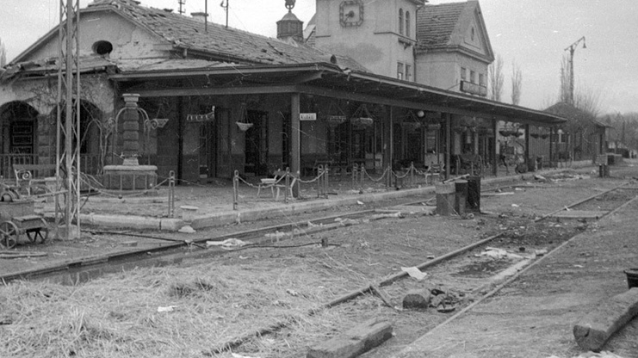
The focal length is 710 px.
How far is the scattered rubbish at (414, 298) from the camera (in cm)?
815.6
